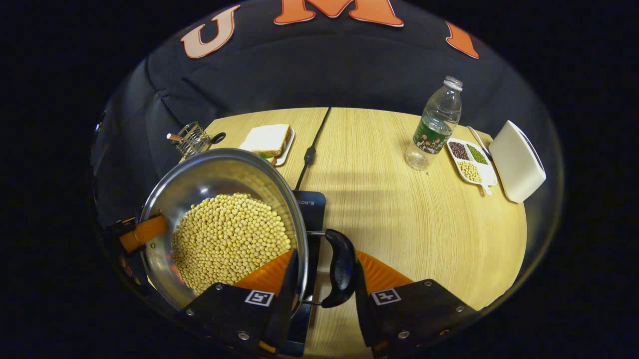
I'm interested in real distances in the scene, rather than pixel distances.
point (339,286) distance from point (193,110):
80 cm
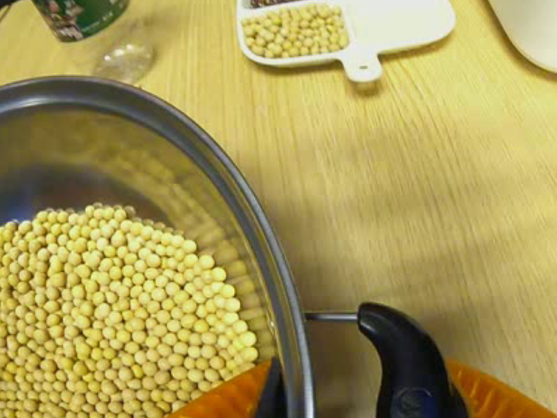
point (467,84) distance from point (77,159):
24 cm
